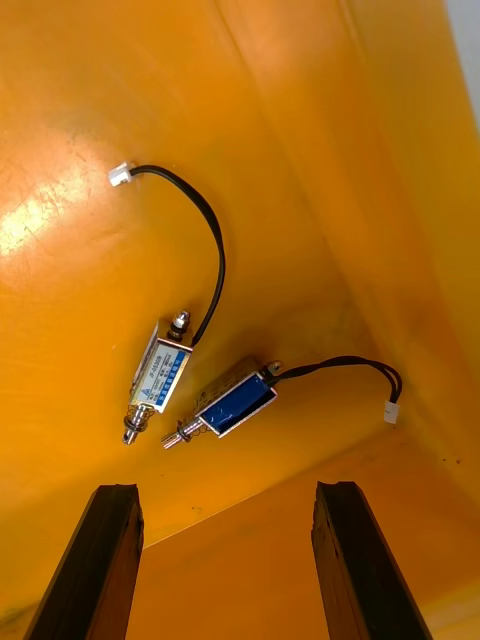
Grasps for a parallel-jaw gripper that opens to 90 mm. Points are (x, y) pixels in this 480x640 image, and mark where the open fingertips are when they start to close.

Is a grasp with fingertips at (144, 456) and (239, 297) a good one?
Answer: No

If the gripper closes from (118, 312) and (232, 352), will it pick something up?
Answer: Yes

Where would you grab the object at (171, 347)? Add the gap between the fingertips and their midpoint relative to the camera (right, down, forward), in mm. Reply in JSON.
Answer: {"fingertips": [[107, 446], [214, 278]], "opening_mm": 85, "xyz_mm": [-28, 23, 151]}

